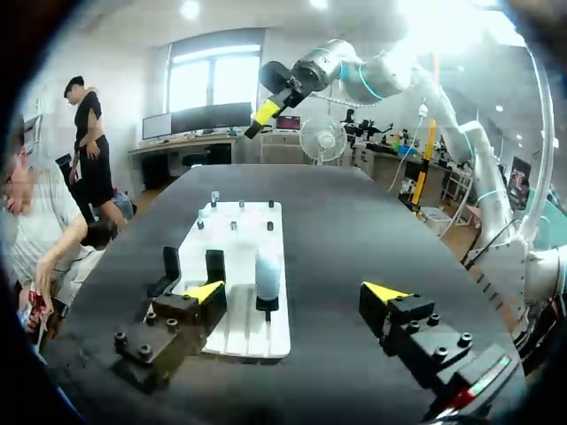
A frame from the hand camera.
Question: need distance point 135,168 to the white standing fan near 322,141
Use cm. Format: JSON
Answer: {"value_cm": 267.4}

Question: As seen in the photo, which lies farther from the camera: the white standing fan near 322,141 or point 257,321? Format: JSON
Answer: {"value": "white standing fan near 322,141"}

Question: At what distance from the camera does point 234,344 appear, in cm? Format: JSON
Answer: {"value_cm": 13.3}

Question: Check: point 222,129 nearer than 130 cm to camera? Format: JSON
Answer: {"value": false}

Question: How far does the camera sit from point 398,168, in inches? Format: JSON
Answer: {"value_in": 55.7}

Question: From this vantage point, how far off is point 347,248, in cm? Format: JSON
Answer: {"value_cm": 27.8}

